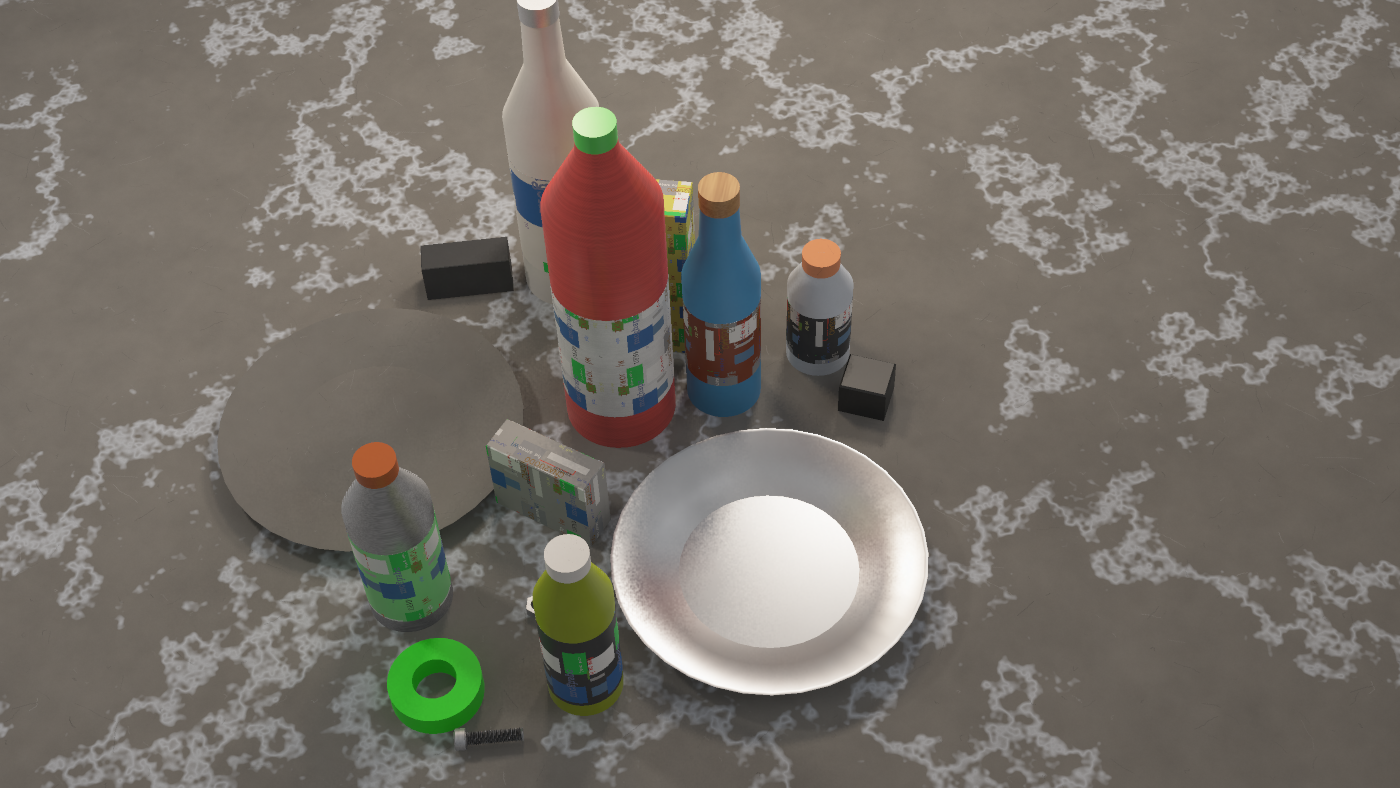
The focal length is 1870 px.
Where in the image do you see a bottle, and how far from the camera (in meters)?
[577, 629], 1.245 meters

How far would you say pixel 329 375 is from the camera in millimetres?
1532

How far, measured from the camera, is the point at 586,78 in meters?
1.75

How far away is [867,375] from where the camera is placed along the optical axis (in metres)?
1.48

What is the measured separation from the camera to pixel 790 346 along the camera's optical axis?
1517mm

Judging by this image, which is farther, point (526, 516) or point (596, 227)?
point (526, 516)

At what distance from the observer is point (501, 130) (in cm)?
171.3

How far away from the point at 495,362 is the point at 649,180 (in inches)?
10.72

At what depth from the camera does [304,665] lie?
1.37 metres

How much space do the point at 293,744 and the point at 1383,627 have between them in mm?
792

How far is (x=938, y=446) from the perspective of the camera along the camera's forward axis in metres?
1.48

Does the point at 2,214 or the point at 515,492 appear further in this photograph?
the point at 2,214

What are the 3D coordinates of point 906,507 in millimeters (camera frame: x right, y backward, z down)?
(156, -1414, 86)

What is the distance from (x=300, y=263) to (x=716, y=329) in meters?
0.41

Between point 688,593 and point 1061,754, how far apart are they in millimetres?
294

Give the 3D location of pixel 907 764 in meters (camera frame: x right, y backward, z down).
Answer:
(0.145, -1.307, 0.259)

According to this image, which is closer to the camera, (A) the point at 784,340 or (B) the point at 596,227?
(B) the point at 596,227

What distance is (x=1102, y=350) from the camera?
5.032ft
